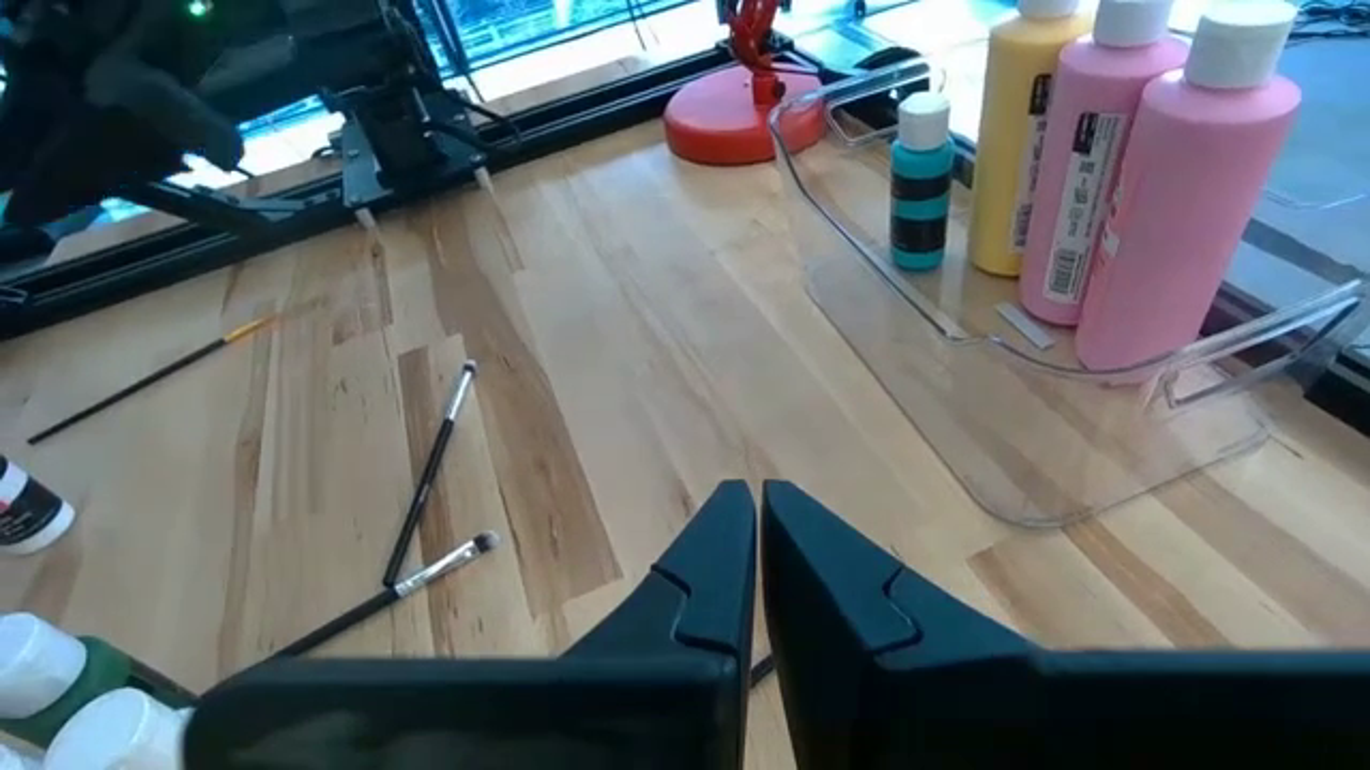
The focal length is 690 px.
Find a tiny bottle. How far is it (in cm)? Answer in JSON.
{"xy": [921, 152], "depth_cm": 37.8}
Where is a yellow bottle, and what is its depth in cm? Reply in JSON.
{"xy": [1030, 39], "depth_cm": 32.0}
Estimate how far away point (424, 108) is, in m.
0.590
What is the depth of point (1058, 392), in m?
0.346
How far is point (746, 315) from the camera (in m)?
0.428
